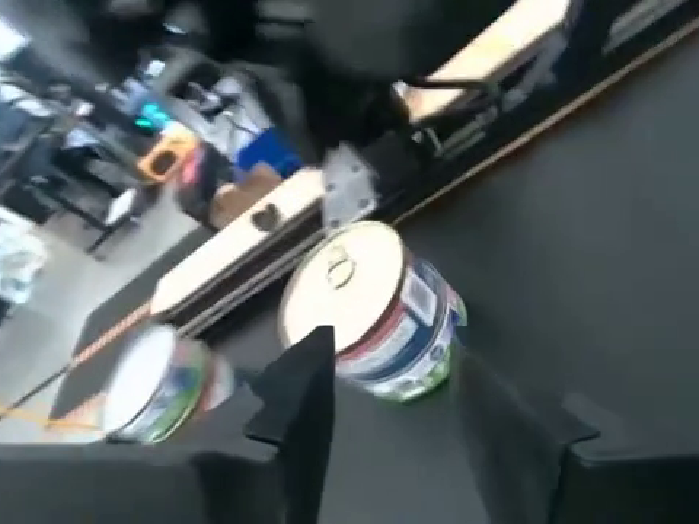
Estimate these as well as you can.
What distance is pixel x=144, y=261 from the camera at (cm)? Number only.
332

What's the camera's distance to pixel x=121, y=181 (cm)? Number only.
404

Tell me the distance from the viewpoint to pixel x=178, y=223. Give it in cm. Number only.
329

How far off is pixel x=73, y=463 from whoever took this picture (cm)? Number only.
4

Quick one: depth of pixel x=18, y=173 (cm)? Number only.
348

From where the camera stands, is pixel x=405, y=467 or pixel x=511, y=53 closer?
pixel x=405, y=467

